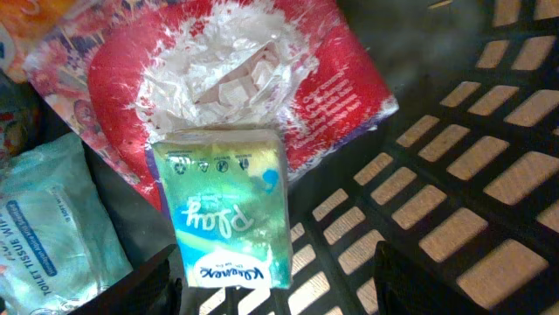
Work out how far left or right the mint-green packet at (x=222, y=167) is from the claw. (in cm)
Answer: Left by 2.1 cm.
How far up or down in the gripper frame must the TCP shift to be aligned with the mint-green packet at (x=222, y=167) in cm?
Answer: Up by 2.3 cm.
how much further does the gripper need to advance to be level with the mint-green packet at (x=222, y=167)
(in cm)
Answer: 2.3 cm.
